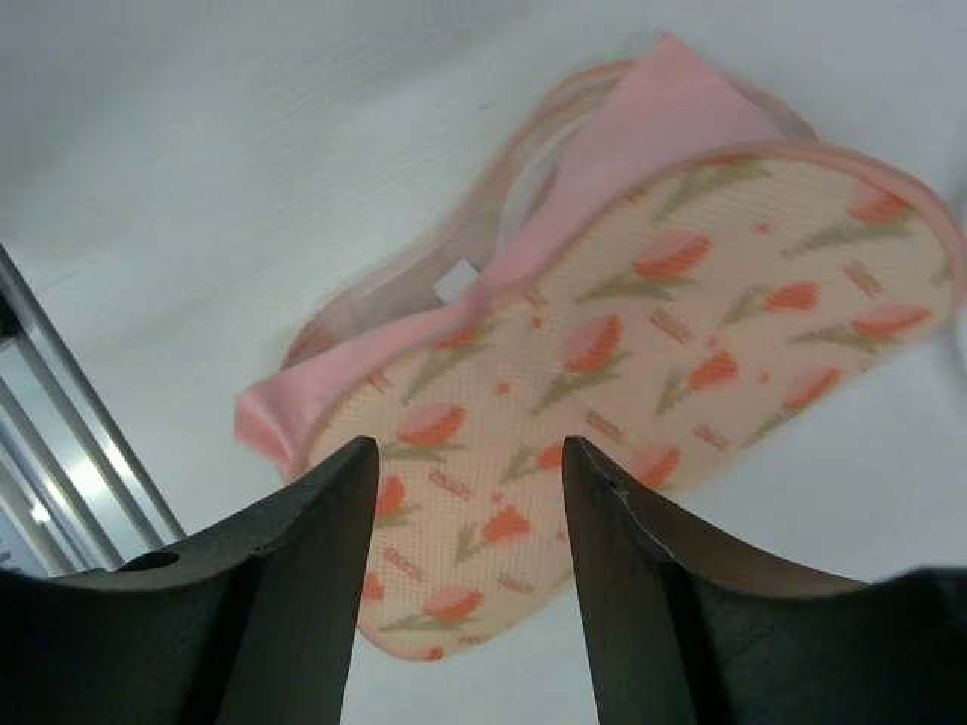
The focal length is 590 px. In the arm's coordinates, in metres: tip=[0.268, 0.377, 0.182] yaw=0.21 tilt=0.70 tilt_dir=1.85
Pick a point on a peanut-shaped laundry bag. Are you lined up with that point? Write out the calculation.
Peanut-shaped laundry bag: at (635, 393)
Spot straight below the gripper: (485, 371)
Offset right in the image ≈ 0.065 m
Offset up in the image ≈ -0.010 m
Image right, in the arm's axes = (cos(yaw), sin(yaw)) = (cos(0.21), sin(0.21)) = (0.978, 0.208)
Image up, in the arm's axes = (-sin(yaw), cos(yaw)) = (-0.208, 0.978)
Move = offset right × image right + offset up × image up = 0.065 × (0.978, 0.208) + (-0.010) × (-0.208, 0.978) = (0.066, 0.004) m
Goal = tip + move = (0.268, 0.377) + (0.066, 0.004) = (0.334, 0.381) m
Length of the move = √(0.066² + 0.004²) = 0.066 m
Lined up (within 0.02 m)? 0.066 ≥ 0.02, so no
